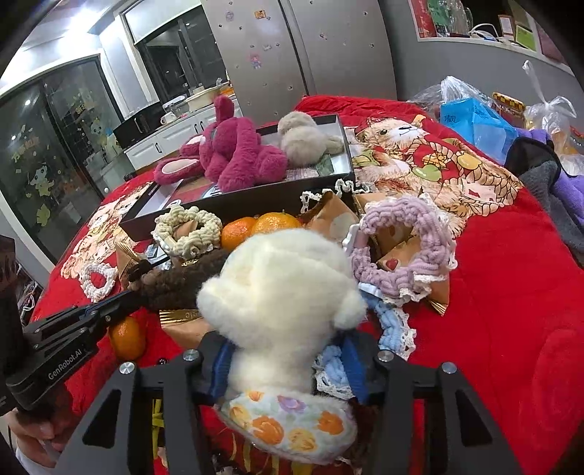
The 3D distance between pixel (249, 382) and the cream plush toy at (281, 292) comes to 0.037 m.
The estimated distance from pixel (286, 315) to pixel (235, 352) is 0.029 m.
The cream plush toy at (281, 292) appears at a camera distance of 0.081 m.
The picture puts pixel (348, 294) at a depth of 0.079 m.
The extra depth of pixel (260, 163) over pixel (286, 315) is 0.154 m.
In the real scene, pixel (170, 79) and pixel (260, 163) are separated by 2.342 m, point to point.
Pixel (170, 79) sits 1.495 m from the camera.
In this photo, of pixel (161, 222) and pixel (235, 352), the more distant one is pixel (161, 222).
